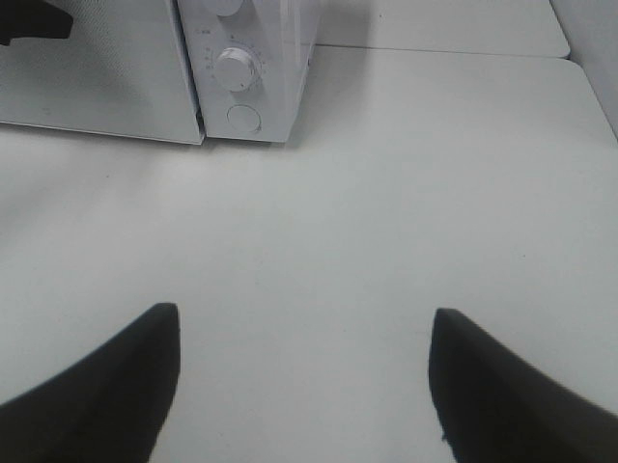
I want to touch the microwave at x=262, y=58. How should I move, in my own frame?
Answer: 3.6 cm to the left / 4.8 cm up / 36.0 cm forward.
